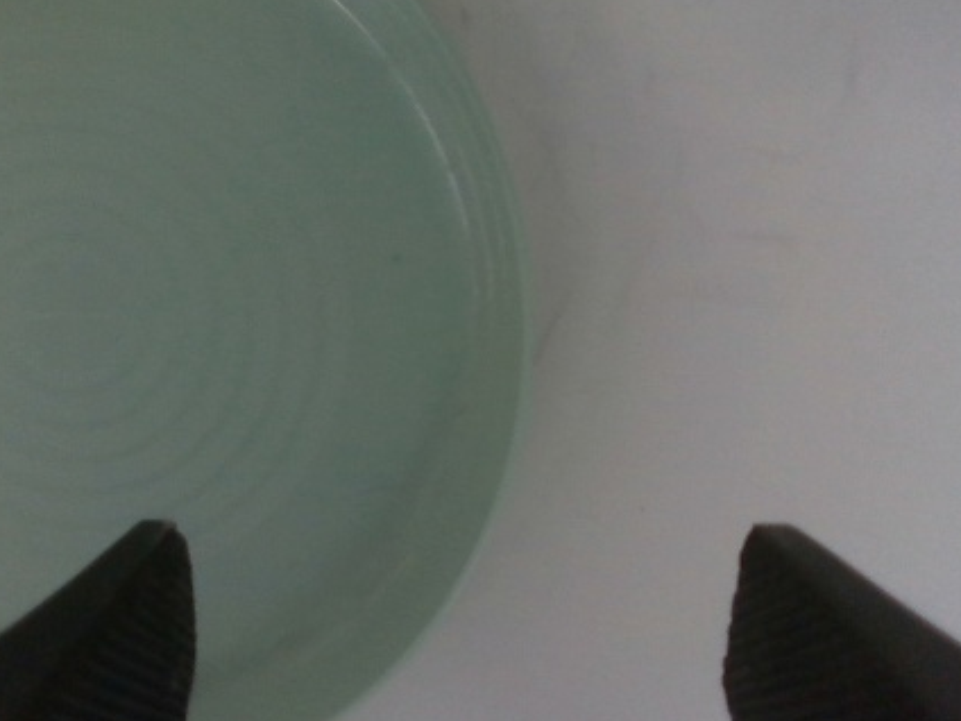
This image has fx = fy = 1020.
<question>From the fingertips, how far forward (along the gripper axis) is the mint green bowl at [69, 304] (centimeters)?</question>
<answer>That'd be 8.8cm.</answer>
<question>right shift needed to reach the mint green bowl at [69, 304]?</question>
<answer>No</answer>
